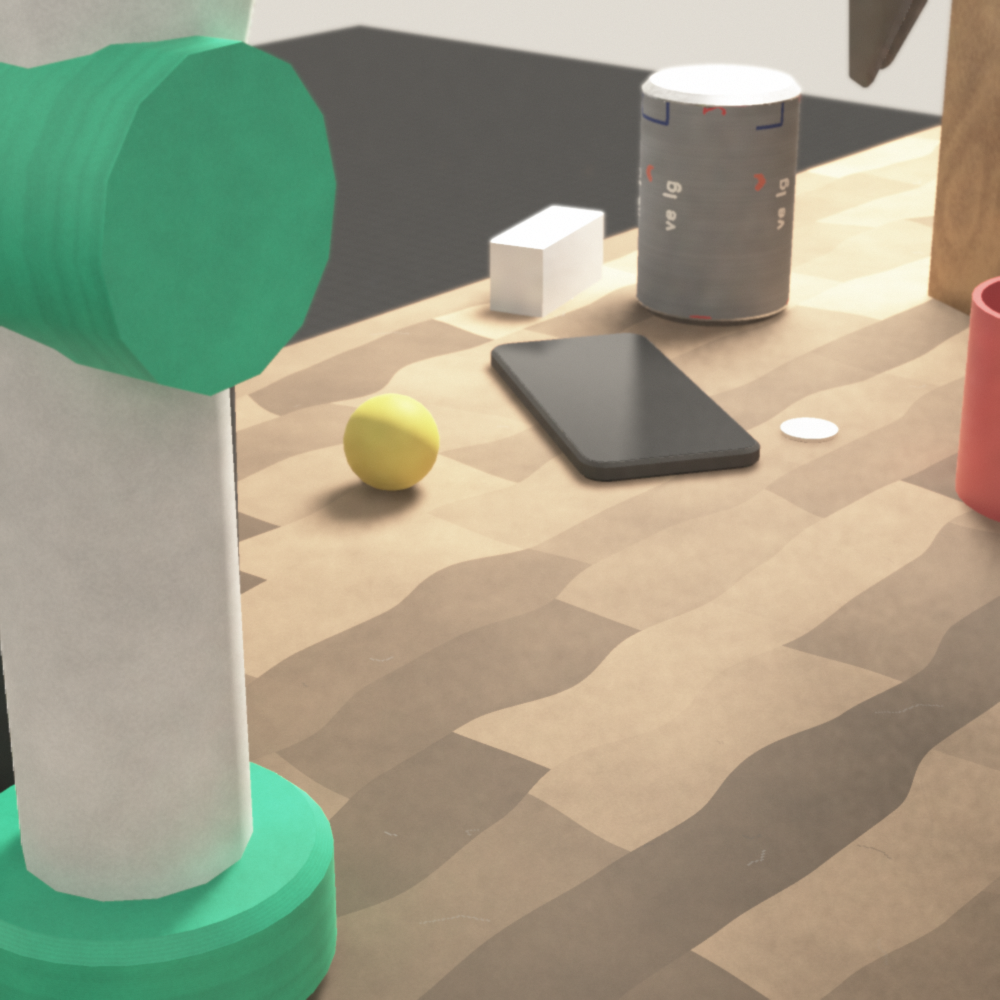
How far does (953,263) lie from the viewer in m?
1.004

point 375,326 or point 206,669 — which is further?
point 375,326

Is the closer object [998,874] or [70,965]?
[70,965]

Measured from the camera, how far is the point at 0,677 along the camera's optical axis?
0.571m

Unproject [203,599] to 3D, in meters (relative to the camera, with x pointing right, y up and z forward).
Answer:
(-0.066, -0.022, 0.460)

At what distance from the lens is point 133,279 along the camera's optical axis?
0.402 meters

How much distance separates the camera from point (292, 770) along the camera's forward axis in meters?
0.600

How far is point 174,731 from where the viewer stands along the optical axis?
46.5 centimetres

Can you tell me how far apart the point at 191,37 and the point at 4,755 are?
244 millimetres

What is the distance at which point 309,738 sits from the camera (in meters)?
0.618

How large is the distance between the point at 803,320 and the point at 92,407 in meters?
0.609

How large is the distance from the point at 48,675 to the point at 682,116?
1.848ft

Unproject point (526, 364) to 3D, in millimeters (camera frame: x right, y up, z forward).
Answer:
(12, 59, 907)

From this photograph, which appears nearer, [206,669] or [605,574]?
[206,669]

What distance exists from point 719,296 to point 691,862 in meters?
0.462

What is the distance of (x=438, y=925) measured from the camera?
0.528 m

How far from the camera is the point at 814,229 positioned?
44.96 inches
